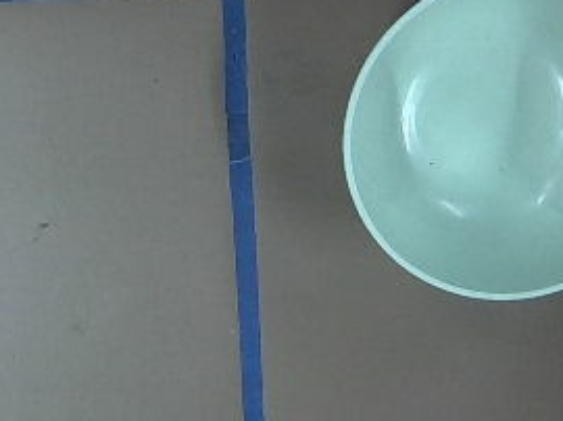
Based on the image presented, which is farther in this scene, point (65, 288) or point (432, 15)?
point (65, 288)

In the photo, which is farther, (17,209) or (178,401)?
(178,401)

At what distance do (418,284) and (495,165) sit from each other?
0.067 meters

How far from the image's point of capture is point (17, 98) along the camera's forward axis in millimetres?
432

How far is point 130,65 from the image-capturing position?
1.418 ft

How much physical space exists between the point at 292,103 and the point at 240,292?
0.309 feet

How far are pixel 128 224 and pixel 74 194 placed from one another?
29mm

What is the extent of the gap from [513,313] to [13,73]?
26.2 centimetres

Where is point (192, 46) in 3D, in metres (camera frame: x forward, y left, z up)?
(0.433, 0.040, 0.074)

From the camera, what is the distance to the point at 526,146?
1.477 ft

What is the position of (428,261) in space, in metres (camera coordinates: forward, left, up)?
(0.417, -0.062, -0.021)

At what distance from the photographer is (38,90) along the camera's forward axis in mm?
432

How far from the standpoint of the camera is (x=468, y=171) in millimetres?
452

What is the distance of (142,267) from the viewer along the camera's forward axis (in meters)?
0.457

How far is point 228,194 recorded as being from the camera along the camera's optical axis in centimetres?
45.2

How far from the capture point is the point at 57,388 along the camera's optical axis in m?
0.469

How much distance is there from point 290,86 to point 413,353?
144mm

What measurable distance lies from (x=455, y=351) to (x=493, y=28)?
0.156 metres

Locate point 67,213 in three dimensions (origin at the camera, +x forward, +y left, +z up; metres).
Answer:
(0.447, 0.100, -0.002)

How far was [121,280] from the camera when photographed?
458 mm
